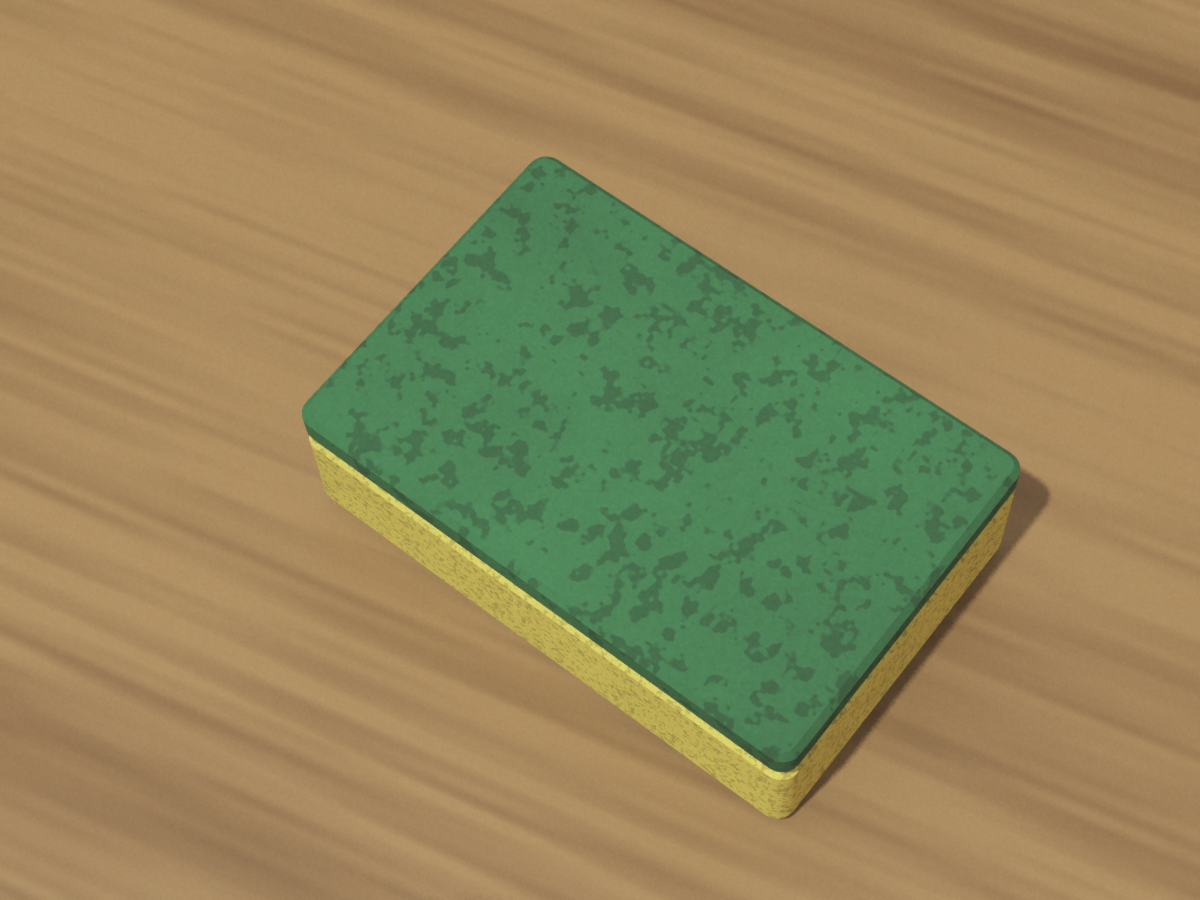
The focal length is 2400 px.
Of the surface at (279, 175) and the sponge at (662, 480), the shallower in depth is the sponge at (662, 480).
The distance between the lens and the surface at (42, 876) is 33.3 centimetres.
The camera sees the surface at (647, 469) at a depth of 32.9 centimetres.
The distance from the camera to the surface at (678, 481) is 32.8 centimetres.
